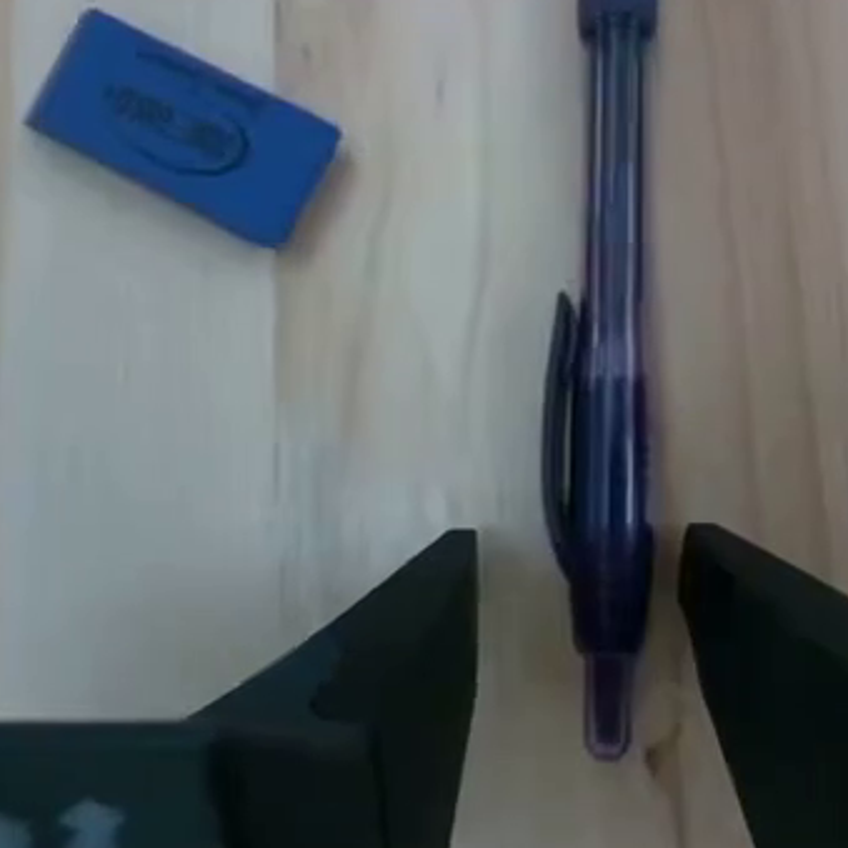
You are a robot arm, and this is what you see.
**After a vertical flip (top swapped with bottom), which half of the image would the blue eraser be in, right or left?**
Left

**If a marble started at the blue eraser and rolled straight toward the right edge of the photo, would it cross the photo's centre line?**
Yes

